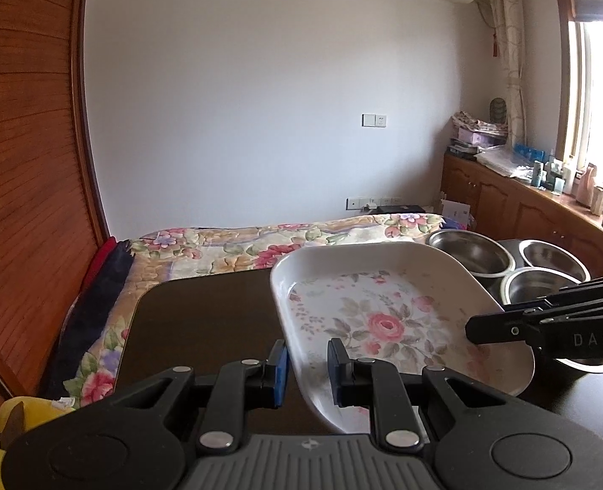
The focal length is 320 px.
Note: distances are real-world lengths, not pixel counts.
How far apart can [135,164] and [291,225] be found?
1170mm

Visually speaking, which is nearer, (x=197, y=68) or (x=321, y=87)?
(x=197, y=68)

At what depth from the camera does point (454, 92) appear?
1.857 m

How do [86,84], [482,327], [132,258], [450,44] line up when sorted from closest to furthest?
[482,327]
[132,258]
[86,84]
[450,44]

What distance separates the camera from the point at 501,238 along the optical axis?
5.158ft

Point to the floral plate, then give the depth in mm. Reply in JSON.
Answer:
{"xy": [376, 319], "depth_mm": 195}

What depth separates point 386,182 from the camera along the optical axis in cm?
210.4

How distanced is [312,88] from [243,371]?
194.0cm

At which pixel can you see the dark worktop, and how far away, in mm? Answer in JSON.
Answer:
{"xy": [207, 315], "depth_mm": 331}

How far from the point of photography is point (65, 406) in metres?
0.360

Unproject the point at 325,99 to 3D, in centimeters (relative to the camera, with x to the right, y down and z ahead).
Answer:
(14.1, -89.8, 179.5)

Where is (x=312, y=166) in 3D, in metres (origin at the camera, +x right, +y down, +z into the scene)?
(0.071, -0.502, 1.979)

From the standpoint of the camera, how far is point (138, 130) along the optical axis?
1671mm

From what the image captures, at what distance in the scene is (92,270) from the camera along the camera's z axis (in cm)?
85.8

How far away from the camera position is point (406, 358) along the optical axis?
0.171m

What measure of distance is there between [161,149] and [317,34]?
1.178 metres

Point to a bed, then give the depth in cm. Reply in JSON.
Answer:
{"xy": [266, 243], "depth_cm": 122.8}

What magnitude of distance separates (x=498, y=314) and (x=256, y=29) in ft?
6.366

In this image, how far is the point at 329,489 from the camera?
4.3 centimetres
